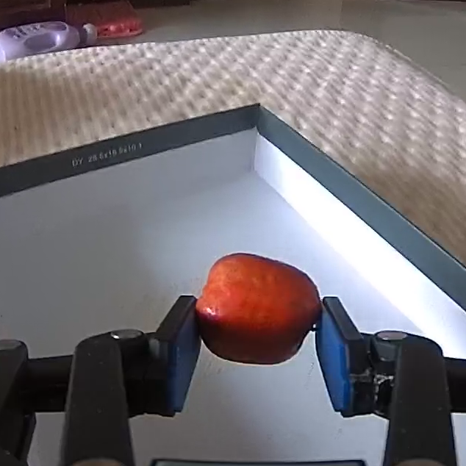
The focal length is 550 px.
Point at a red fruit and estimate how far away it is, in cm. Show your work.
Position in the image: (259, 306)
Opposite edges: (203, 289), (307, 332)
Size in the image = √((307 - 203)² + (332 - 289)²) = 113 px
Real size ≈ 3.0 cm
Depth = focal length · real size / size in the image = 550 · 3.0 / 113 = 14.6 cm
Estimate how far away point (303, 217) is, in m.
0.29
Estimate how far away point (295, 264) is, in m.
0.26
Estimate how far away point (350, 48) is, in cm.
52.7
